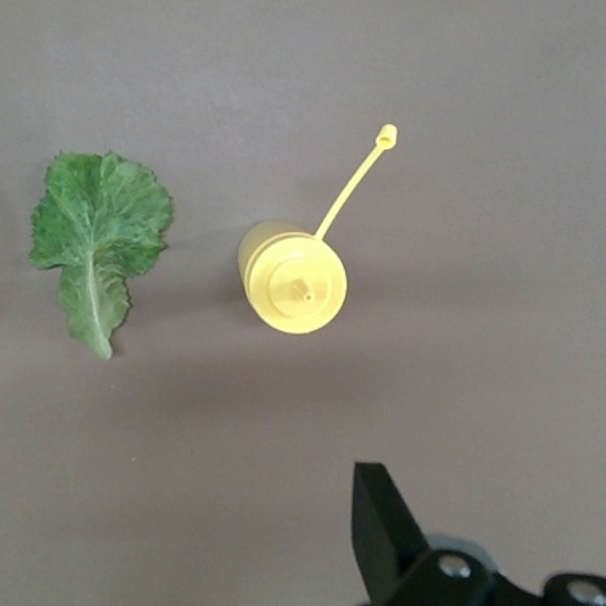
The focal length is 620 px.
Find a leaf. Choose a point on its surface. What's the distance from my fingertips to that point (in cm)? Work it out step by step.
Where the fingertips would meet: pixel (178, 478), depth ≈ 16.4 cm
Leaf: pixel (99, 220), depth ≈ 52.8 cm
Ahead = object depth - fingertip depth = 52.8 - 16.4 = 36.4 cm
Right of the fingertips ≈ -9.1 cm
Down from the fingertips ≈ -8.9 cm
Distance = √(ahead² + right² + down²) = √(36.4² + (-9.1)² + (-8.9)²) = 38.6 cm
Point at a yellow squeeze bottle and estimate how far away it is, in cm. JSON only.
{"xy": [290, 271], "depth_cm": 37.7}
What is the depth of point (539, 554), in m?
0.581
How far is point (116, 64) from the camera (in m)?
0.527
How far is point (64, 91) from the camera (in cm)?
52.9
